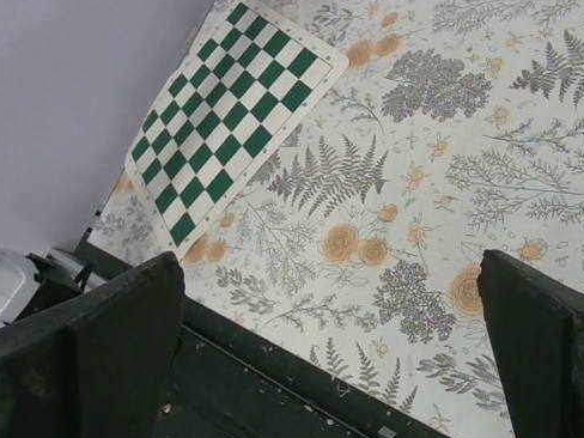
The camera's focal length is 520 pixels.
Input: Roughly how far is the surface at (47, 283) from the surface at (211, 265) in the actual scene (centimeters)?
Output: About 18.0 cm, straight-line.
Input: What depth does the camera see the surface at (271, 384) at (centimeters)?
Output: About 49.4 cm.
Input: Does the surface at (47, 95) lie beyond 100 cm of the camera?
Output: nope
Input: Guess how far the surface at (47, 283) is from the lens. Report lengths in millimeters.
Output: It's 602 mm away.
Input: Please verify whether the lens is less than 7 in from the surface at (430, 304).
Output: nope
